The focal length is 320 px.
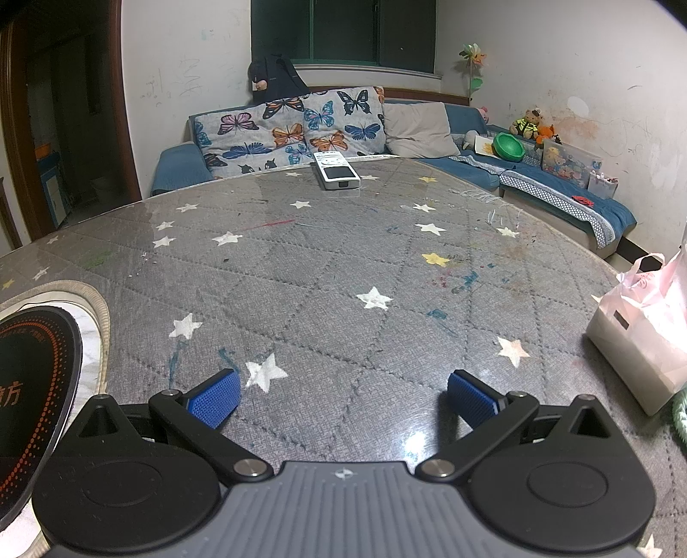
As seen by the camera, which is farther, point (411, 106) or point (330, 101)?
point (411, 106)

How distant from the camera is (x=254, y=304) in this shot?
0.685 ft

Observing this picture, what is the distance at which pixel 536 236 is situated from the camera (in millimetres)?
306

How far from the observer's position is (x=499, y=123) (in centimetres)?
273.8

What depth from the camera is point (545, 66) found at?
1.97m

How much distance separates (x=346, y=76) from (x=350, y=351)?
2926mm

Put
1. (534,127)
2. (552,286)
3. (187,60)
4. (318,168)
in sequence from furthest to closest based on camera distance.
(534,127) → (187,60) → (318,168) → (552,286)

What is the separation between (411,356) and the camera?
0.17 metres

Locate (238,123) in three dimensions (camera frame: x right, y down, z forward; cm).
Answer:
(-56.5, -92.6, 145.2)

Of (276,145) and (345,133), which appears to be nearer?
(276,145)

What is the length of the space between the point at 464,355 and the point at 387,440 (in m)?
0.07

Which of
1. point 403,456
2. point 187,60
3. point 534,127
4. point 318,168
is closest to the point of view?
point 403,456

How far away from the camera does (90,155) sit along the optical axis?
2.41m

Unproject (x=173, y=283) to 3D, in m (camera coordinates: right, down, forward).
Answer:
(-0.138, -0.011, 0.230)

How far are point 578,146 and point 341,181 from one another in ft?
9.88

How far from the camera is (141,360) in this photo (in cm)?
16.6

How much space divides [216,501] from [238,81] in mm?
2094

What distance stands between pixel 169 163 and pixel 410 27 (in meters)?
3.28

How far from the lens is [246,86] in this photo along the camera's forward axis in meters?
1.57

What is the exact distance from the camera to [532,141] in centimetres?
235.9

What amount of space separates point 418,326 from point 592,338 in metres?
0.13

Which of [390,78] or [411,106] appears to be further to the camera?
[390,78]

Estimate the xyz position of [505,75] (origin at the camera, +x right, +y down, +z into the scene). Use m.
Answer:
(1.657, -2.286, 2.385)
